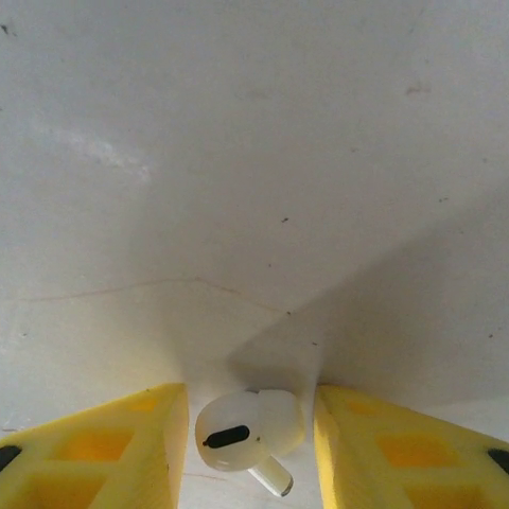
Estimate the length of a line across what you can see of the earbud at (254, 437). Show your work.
Real span ≈ 2.2 cm
Edges: (196, 423), (296, 447)
Apparent span = √((296 − 196)² + (447 − 423)²) = 103 px
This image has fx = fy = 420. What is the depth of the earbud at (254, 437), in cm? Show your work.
Depth = focal length × real span / apparent span = 420 × 2.2 / 103 = 9.0 cm
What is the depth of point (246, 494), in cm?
11.4
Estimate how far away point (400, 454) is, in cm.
7.0
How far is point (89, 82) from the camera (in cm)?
6.1
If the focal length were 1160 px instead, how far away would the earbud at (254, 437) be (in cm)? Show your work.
Depth = focal length × real span / apparent span = 1160 × 2.2 / 103 = 24.8 cm
